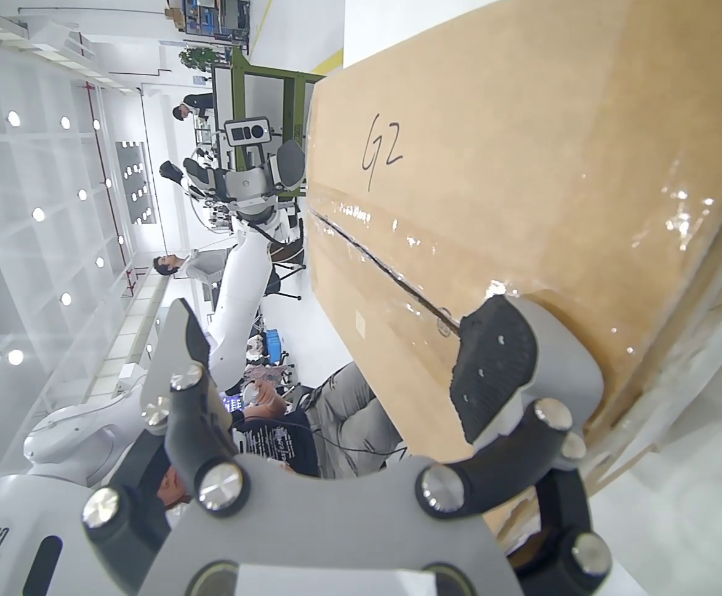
distance from camera to the point at [75, 263] (metres)? Return JSON.
Answer: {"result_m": 4.474}
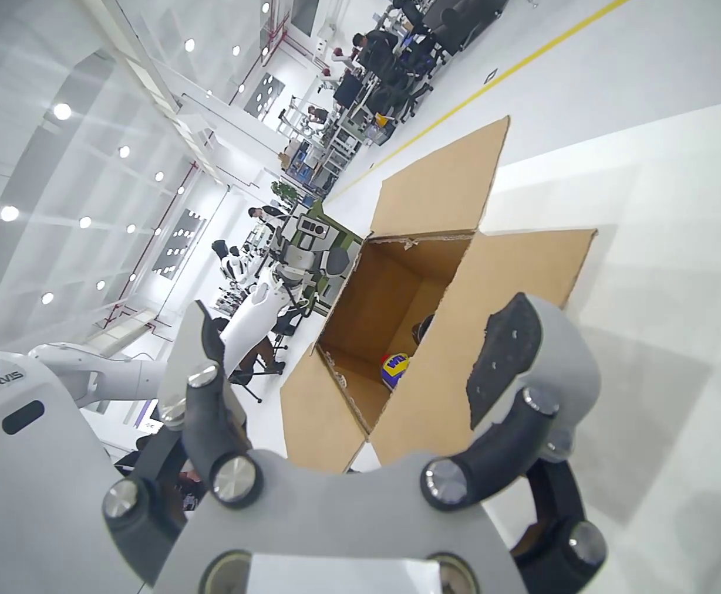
distance from camera to the point at [416, 91] (metres)? Return JSON.
Answer: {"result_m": 4.275}
